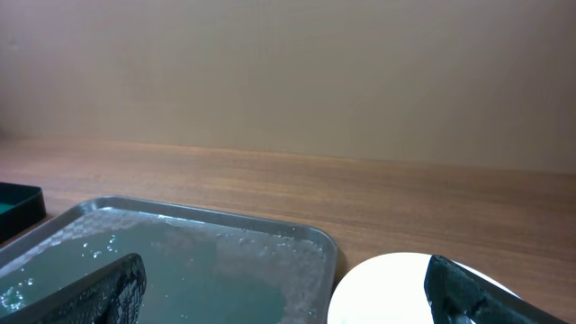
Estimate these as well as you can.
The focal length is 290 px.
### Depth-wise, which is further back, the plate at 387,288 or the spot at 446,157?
spot at 446,157

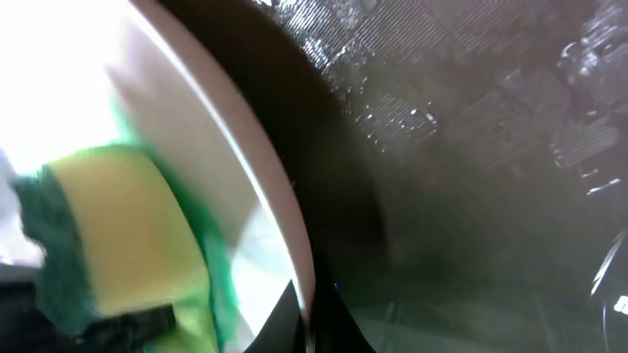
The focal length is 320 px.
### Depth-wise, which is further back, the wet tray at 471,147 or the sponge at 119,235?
sponge

